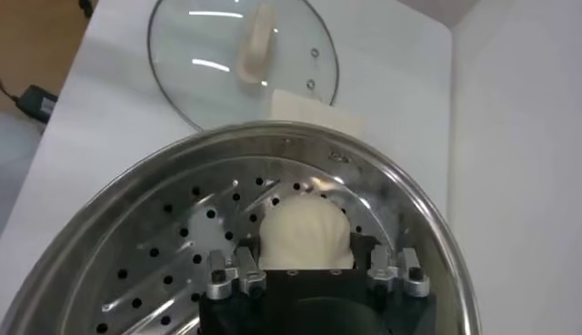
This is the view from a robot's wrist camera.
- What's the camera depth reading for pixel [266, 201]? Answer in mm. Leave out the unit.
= 260
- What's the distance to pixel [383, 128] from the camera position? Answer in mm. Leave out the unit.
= 489
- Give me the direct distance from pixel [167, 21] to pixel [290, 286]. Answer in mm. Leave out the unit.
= 415
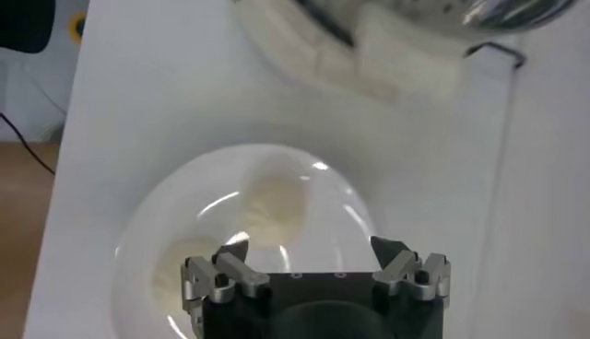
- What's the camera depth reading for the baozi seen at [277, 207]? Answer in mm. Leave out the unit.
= 374
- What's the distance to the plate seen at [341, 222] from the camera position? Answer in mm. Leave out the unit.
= 392
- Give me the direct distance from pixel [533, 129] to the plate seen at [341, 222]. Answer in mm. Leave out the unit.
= 326
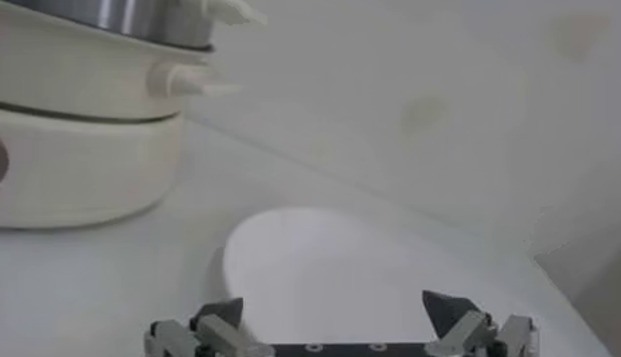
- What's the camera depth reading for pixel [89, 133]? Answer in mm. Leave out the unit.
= 298
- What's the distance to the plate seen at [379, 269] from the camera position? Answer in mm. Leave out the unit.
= 440
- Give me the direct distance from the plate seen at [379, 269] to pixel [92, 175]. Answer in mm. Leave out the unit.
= 272
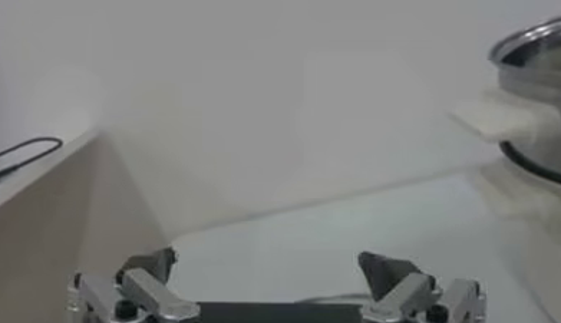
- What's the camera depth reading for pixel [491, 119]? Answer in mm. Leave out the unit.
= 331
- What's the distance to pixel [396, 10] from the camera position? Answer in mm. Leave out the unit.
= 651
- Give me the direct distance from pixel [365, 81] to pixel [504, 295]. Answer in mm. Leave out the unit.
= 343
